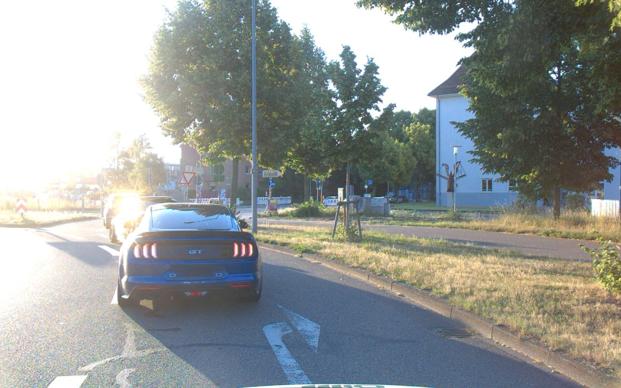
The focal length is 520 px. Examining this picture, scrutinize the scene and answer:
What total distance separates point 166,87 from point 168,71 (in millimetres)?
804

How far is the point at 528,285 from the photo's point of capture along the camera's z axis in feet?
27.3

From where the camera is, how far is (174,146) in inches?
988

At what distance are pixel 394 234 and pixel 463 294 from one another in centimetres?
1261

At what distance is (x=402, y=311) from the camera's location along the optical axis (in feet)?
24.2

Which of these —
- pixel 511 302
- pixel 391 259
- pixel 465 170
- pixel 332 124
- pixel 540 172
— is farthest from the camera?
pixel 465 170

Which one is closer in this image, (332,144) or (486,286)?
(486,286)

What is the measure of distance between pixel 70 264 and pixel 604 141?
1761 centimetres

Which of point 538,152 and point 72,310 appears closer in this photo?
point 72,310

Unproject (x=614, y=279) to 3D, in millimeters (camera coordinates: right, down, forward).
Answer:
(4058, 1149, 7085)

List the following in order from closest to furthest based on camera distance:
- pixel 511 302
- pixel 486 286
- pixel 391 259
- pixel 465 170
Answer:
pixel 511 302
pixel 486 286
pixel 391 259
pixel 465 170

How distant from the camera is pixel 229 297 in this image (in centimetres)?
639

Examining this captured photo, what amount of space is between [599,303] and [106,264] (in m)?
9.88

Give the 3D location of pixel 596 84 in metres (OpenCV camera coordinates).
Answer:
(4.93, -1.78, 9.16)

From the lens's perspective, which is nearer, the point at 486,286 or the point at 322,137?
the point at 486,286

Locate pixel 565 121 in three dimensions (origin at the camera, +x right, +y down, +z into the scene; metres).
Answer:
(9.50, -2.52, 19.85)

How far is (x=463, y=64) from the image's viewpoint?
29.9ft

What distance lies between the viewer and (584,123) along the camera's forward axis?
18.5 meters

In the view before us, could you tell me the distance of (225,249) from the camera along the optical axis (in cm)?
655

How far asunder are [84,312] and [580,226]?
17.0 meters

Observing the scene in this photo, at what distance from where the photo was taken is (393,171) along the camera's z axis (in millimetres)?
71153

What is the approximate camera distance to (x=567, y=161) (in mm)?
18769

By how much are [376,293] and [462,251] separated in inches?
234
